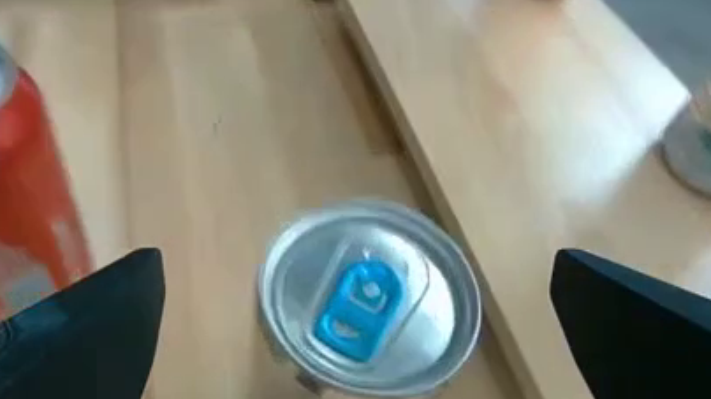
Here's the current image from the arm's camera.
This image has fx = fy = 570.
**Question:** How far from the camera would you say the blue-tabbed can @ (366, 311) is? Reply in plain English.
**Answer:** The range from the camera to the blue-tabbed can @ (366, 311) is 13.3 cm.

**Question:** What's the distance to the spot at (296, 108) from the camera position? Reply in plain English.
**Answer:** The image puts the spot at (296, 108) at a depth of 36.2 cm.

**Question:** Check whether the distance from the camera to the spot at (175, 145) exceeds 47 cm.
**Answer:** no

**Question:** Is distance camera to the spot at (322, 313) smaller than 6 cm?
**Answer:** no

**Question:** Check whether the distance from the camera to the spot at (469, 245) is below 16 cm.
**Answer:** no

